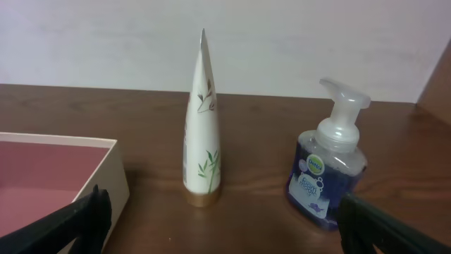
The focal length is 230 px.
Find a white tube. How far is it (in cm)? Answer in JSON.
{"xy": [201, 134], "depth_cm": 24.6}
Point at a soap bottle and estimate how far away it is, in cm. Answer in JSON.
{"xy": [328, 176], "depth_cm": 24.5}
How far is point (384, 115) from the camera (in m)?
0.559
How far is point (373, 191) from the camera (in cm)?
33.8
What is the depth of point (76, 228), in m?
0.074
